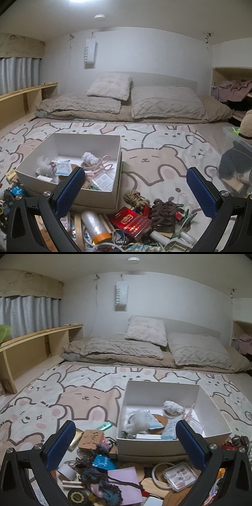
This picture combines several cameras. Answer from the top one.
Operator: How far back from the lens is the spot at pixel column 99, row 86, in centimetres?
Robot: 106.1 centimetres
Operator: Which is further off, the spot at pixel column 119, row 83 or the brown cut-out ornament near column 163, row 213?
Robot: the spot at pixel column 119, row 83
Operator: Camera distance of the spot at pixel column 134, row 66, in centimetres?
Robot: 121.1 centimetres
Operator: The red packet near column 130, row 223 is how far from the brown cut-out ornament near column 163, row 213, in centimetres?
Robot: 7.6 centimetres
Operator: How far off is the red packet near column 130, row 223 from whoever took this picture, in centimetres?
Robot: 19.4 centimetres
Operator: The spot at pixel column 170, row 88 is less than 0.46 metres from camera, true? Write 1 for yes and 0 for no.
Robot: 0
